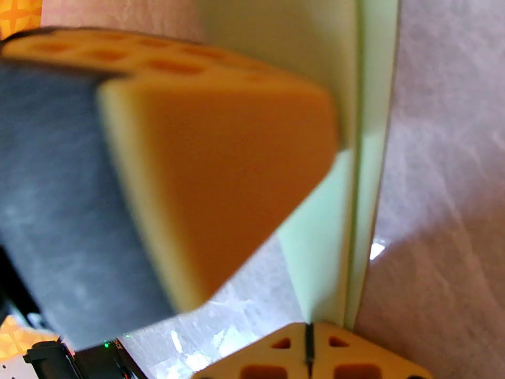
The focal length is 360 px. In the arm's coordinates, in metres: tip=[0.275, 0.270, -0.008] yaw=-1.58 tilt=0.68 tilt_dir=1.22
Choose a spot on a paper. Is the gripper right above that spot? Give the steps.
Paper: at (367, 71)
Spot straight below the gripper: (316, 325)
Gap right in the picture ≈ 0.011 m
Gap up in the picture ≈ 0.067 m
Picture right, in the arm's axes = (cos(yaw), sin(yaw)) = (cos(-1.58), sin(-1.58)) = (-0.009, -1.000)
Picture up, in the arm's axes = (-sin(yaw), cos(yaw)) = (1.000, -0.009)
Move = gap right · picture right + gap up · picture up = 0.011 · (-0.009, -1.000) + 0.067 · (1.000, -0.009) = (0.067, -0.012) m
Target = tip + move = (0.275, 0.270) + (0.067, -0.012) = (0.342, 0.258) m
Distance to move = √(0.067² + (-0.012)²) = 0.068 m
Lined up (within 0.02 m)? 0.068 ≥ 0.02, so no
